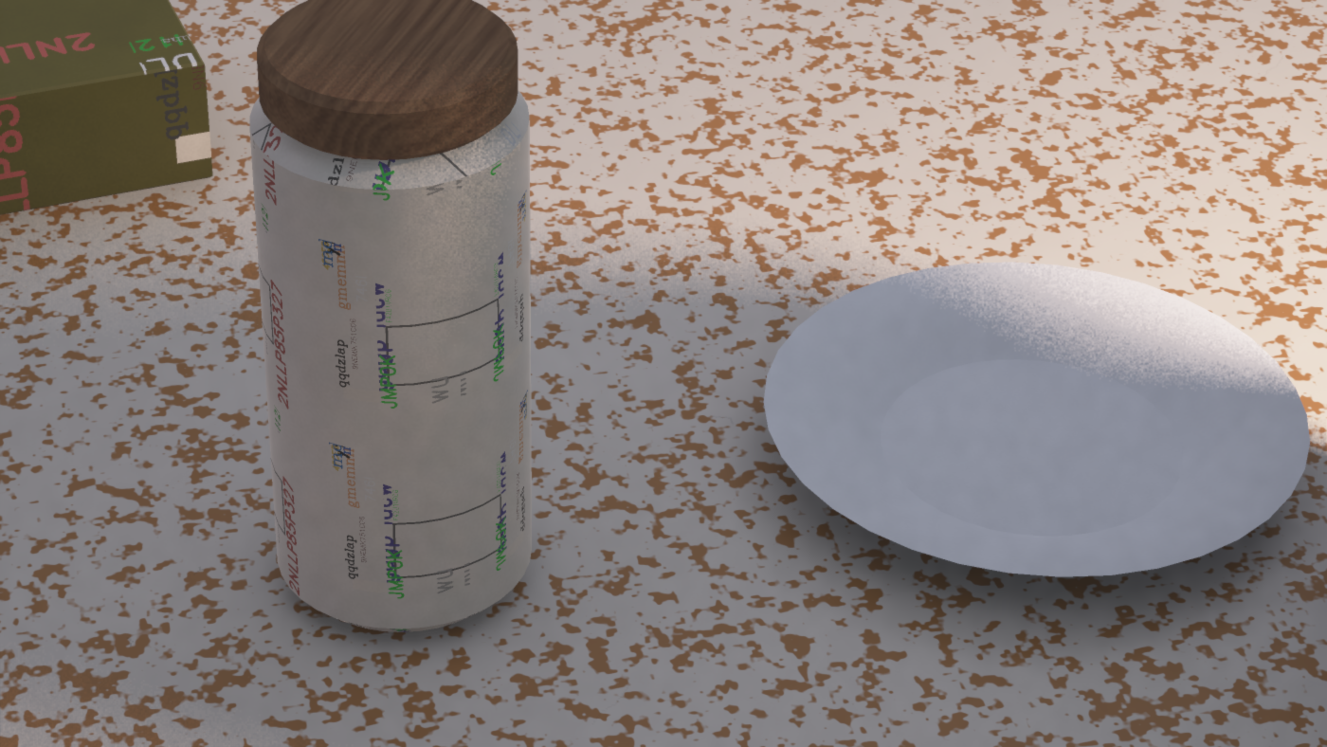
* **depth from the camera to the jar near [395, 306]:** 722 millimeters
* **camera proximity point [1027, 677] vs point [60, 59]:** Point [1027, 677]
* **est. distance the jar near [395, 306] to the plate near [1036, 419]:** 215 millimeters
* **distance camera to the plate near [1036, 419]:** 858 millimeters
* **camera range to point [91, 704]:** 759 millimeters
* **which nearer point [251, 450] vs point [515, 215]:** Point [515, 215]
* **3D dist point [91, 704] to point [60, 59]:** 254 millimeters
